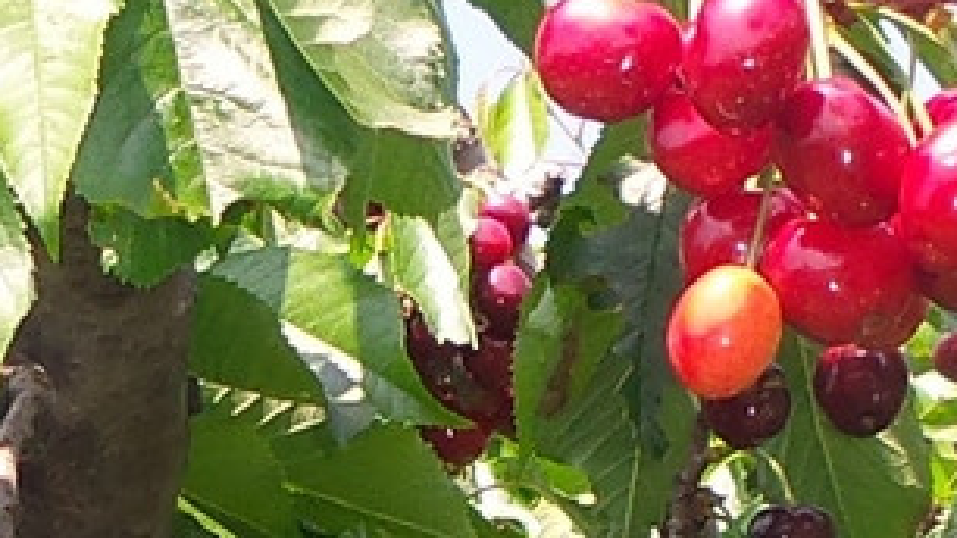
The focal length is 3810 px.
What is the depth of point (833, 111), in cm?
54.3
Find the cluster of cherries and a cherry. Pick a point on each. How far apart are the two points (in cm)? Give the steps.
Cluster of cherries: pixel (836, 189), depth ≈ 55.1 cm
Cherry: pixel (842, 283), depth ≈ 55.5 cm
Difference in the image plane ≈ 1.4 cm
Depth difference = 55.5 - 55.1 = 0.4 cm
Distance = √(difference in the image plane² + depth difference²) = √(1.4² + 0.4²) = 1.5 cm
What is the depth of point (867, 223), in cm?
55.6
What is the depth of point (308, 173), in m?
0.552
